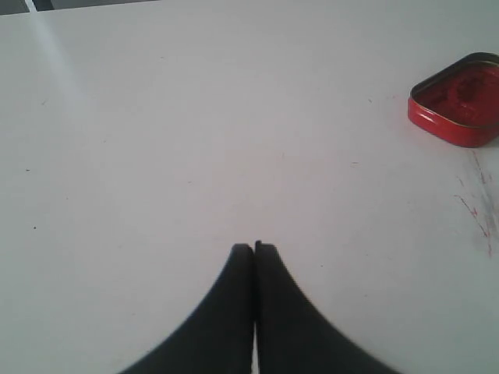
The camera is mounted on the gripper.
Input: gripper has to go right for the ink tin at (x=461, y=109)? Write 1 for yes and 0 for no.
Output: 1
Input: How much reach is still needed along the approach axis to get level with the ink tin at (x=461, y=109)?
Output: 9.8 in.
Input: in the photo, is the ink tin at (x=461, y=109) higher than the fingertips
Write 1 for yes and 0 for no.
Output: 1.
